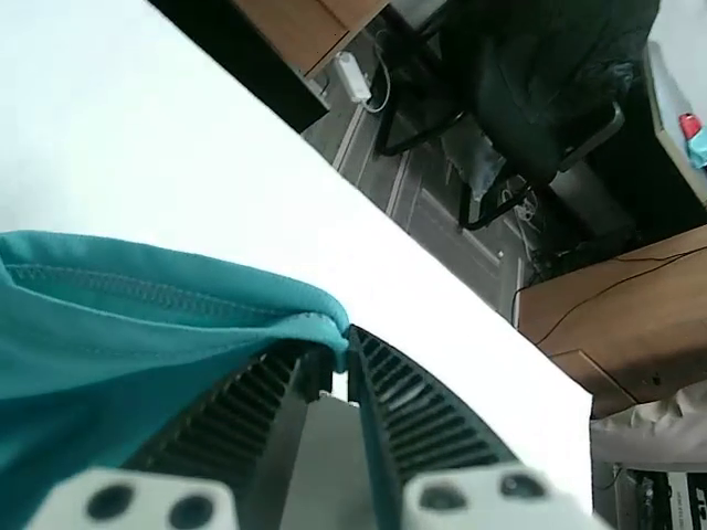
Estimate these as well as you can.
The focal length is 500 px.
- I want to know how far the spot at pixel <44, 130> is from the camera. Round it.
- about 26 centimeters
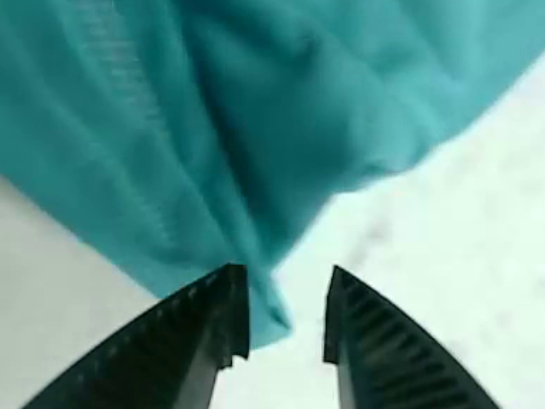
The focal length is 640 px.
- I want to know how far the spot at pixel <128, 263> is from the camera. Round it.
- about 14 centimeters
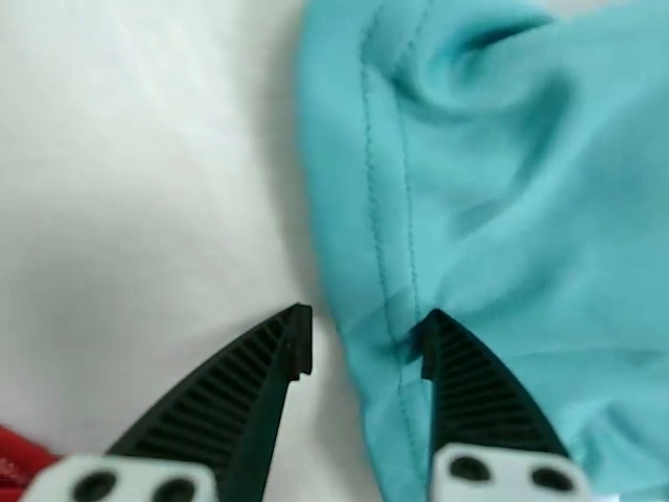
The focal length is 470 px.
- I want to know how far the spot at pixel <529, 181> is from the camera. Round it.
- about 13 centimeters
